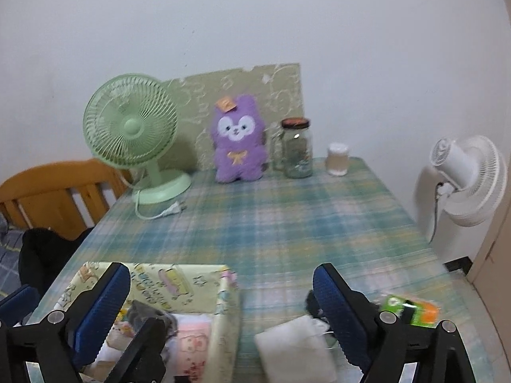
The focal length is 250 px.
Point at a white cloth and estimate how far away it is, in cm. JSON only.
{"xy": [297, 360], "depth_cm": 20.7}
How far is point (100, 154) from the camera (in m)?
0.497
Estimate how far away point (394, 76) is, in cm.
51.6
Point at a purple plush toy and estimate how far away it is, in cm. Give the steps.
Location: (237, 129)
Edge pixels: (213, 140), (262, 136)
Size in the image = √((262 − 213)² + (140 − 136)²) = 49 px
Actual size ≈ 12.6 cm
Depth = focal length × actual size ÷ size in the image = 250 × 12.6 ÷ 49 = 64.3 cm
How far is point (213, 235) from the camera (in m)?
0.456
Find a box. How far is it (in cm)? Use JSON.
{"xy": [173, 288], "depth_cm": 26.8}
